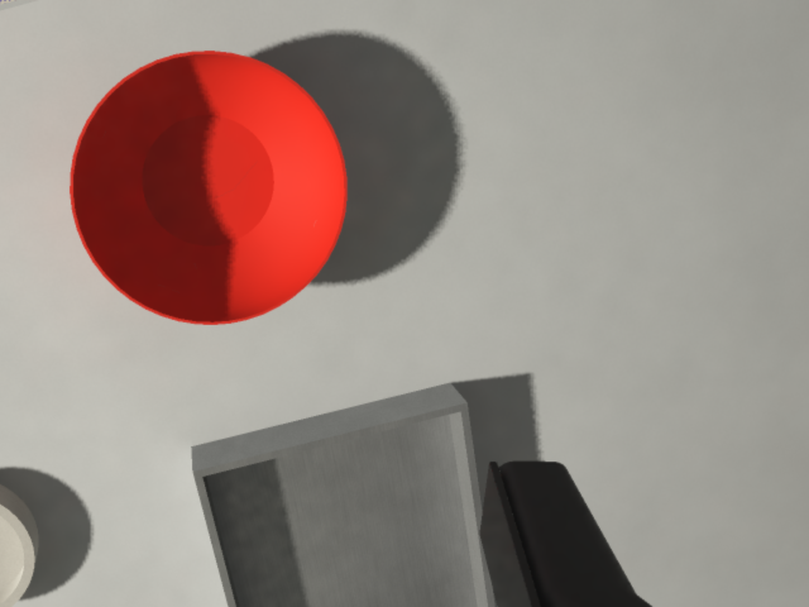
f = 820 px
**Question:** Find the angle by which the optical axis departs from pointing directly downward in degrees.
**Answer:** 23

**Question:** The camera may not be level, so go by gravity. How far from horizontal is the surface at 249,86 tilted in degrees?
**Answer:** 48

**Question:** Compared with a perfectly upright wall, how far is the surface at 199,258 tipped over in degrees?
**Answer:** 54

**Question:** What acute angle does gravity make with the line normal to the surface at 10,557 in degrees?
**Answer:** 0

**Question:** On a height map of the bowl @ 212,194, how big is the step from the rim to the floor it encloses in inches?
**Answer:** 1.1

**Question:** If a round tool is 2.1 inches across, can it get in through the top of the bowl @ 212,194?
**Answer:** Yes

